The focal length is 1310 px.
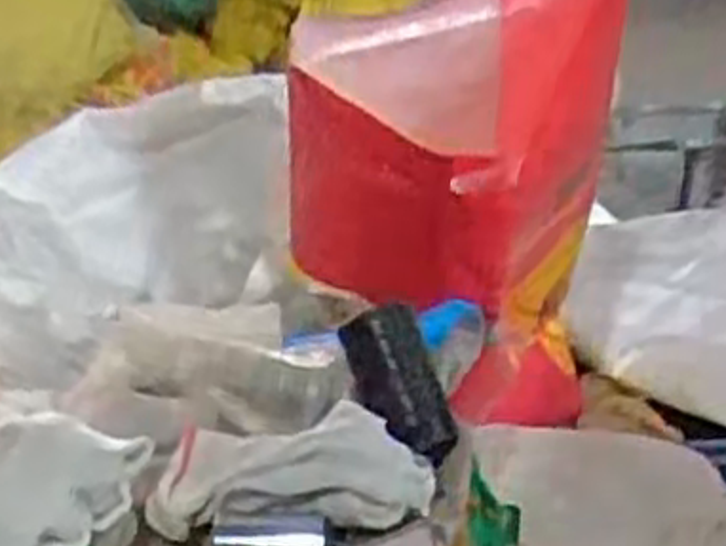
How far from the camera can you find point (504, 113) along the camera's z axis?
1216 millimetres

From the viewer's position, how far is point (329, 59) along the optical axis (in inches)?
40.36

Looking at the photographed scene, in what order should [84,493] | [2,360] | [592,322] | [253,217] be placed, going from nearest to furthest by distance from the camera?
[84,493], [2,360], [253,217], [592,322]

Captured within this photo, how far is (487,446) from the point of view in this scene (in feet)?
3.572

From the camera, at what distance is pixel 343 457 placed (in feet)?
1.653

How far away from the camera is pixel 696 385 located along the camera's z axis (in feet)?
4.431

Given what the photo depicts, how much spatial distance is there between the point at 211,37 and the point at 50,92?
0.386 m

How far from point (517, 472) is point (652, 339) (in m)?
0.335

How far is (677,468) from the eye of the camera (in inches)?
46.76

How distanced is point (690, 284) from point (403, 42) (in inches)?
20.29

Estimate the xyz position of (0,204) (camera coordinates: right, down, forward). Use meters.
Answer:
(-0.323, -0.060, 1.199)

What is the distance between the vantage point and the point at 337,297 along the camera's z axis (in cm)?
101.7

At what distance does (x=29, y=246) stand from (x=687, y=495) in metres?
0.630

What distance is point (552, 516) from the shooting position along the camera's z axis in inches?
43.24

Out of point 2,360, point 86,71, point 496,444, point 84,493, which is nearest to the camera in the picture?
point 84,493

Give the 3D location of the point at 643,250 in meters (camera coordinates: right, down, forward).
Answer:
(0.315, -0.026, 1.468)

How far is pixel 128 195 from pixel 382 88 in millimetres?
277

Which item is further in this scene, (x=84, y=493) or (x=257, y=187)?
(x=257, y=187)

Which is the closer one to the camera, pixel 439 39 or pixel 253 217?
pixel 439 39

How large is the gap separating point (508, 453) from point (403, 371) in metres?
0.557

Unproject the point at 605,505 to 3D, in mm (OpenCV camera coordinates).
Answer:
(213, 203, 1135)

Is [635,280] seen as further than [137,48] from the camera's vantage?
No

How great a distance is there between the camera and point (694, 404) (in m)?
1.346
